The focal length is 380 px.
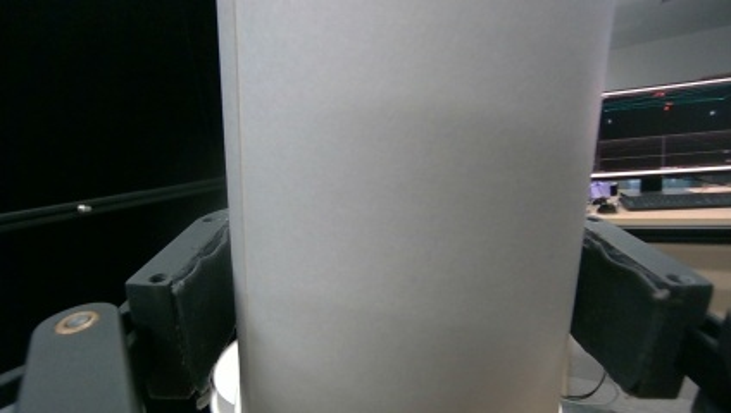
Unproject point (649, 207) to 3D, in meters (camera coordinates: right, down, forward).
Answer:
(1.010, 0.000, 1.312)

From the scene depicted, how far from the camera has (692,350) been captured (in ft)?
0.204

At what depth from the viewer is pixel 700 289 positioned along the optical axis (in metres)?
0.061

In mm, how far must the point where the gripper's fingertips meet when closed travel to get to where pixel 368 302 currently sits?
57

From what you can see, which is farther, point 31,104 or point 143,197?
point 143,197

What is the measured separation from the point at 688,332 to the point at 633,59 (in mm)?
4397

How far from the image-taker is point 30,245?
81.7cm

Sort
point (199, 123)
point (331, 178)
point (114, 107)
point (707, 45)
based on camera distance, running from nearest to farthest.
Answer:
point (331, 178) < point (114, 107) < point (199, 123) < point (707, 45)

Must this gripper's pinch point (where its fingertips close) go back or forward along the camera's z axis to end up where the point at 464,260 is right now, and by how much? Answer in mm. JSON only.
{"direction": "back", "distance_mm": 57}

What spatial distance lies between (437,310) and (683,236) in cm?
115.3

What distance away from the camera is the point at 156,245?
107.0 cm

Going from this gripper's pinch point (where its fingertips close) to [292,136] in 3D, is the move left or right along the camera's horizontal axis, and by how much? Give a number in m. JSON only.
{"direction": "left", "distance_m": 0.019}

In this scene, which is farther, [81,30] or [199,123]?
[199,123]

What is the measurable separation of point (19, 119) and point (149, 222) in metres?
0.369

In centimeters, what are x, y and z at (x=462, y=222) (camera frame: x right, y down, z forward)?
(1.4, 0.2, 5.4)

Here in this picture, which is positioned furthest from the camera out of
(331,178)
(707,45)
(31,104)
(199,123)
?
(707,45)

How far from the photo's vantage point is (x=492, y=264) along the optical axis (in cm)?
5.7

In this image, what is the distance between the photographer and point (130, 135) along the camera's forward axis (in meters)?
1.013

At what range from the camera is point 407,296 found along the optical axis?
5.6cm

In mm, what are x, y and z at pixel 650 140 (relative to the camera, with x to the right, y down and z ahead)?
(1141, -267, 1473)

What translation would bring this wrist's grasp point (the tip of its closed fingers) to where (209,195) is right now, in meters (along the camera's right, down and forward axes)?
(-0.519, -0.048, 1.123)

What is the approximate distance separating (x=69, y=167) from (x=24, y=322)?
0.356 meters

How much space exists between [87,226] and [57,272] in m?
0.122

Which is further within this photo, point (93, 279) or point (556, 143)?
point (93, 279)

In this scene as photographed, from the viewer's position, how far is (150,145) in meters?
1.066

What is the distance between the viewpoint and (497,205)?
2.14 inches
